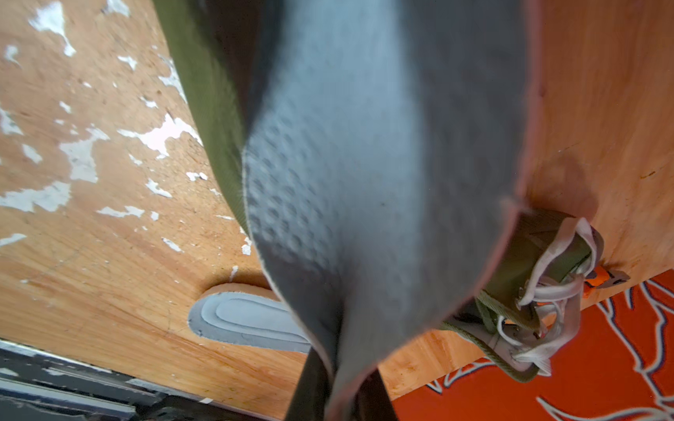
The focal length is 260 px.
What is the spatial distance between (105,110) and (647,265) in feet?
2.098

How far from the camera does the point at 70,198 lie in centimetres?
14.0

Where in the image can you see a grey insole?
(379, 152)

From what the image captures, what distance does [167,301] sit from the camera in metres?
0.203

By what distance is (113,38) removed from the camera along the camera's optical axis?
10.5cm

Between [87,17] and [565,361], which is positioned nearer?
[87,17]

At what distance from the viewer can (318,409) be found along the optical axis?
0.221 ft

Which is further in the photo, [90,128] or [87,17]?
[90,128]

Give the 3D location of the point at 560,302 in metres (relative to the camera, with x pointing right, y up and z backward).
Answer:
(0.153, -0.058, -0.181)

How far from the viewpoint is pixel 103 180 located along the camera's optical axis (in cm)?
13.8

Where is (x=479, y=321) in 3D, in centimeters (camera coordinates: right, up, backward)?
(11.7, -8.4, -21.8)

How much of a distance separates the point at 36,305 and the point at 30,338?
38mm

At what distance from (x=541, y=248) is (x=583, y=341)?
45.3cm

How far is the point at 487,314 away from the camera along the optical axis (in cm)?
20.3

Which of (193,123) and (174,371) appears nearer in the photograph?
(193,123)

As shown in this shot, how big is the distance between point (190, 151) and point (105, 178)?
0.045m

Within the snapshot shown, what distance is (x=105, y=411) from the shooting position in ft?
0.919

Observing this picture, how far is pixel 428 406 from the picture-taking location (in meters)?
0.521
